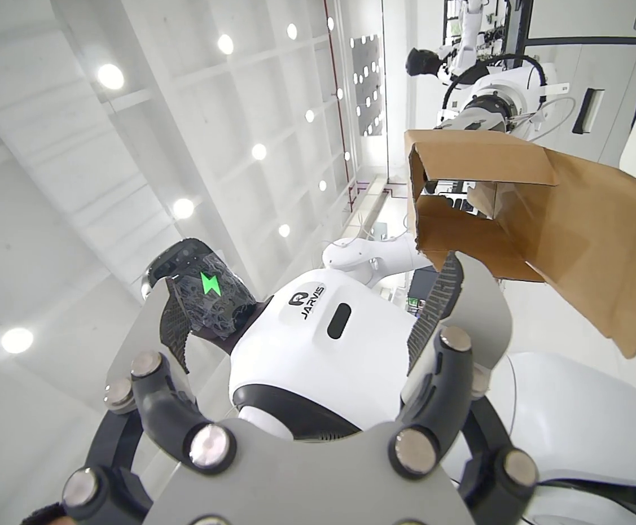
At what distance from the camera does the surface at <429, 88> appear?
It's about 537.8 centimeters away.
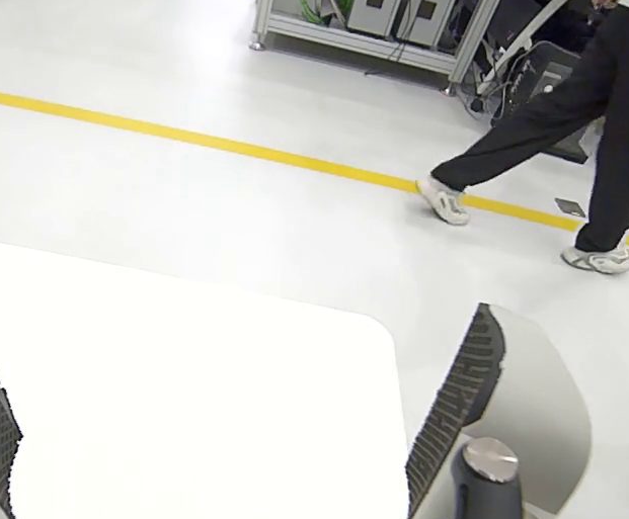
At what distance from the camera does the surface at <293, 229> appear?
It's about 162.2 centimeters away.
